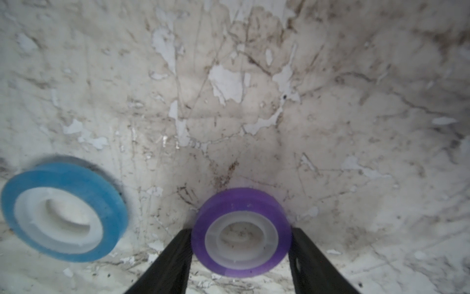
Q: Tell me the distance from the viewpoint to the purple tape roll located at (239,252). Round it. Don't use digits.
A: nine centimetres
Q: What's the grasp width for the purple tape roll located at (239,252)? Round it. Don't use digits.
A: five centimetres
